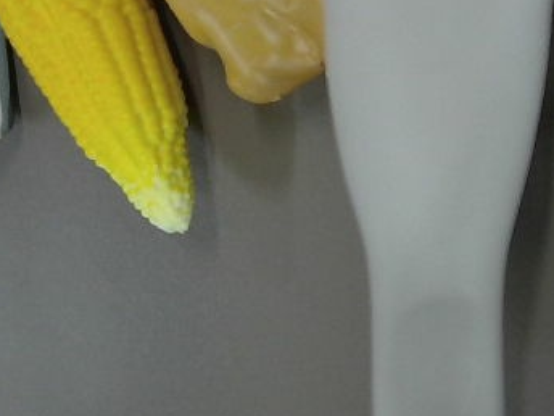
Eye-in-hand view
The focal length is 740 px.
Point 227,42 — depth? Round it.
22 centimeters

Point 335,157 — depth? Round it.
23 centimeters

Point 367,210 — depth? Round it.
14 centimeters

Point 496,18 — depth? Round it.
12 centimeters

